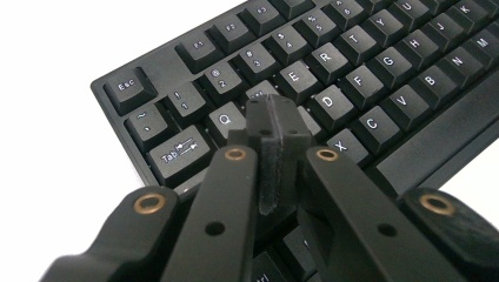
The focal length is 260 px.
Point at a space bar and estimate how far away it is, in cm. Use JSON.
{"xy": [403, 170], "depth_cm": 10.3}
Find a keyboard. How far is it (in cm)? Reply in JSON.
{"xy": [381, 65], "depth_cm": 11.8}
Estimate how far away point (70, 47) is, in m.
0.145
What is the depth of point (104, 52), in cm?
14.4
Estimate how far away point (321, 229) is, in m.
0.073
